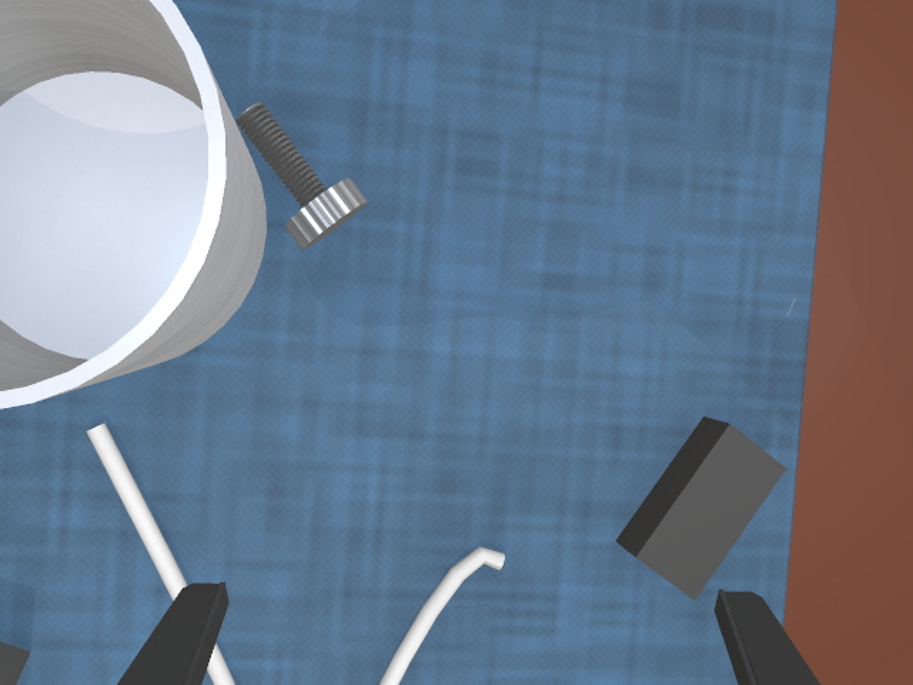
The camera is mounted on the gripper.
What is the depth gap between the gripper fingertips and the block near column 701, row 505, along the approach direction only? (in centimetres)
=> Approx. 10.0 cm.
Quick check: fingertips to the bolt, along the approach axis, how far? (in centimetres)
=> Approx. 12.9 cm.
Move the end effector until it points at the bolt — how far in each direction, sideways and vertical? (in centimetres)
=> Left 4.9 cm, up 2.7 cm.
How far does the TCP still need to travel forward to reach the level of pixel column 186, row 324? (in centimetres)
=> Approx. 5.4 cm.
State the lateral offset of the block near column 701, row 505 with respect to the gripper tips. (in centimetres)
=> Right 7.3 cm.
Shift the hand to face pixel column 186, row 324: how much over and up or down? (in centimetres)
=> Left 6.1 cm, up 2.0 cm.
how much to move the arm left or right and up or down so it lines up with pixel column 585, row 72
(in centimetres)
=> Right 3.6 cm, up 4.8 cm.
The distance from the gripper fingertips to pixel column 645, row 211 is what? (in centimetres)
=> Approx. 16.8 cm.
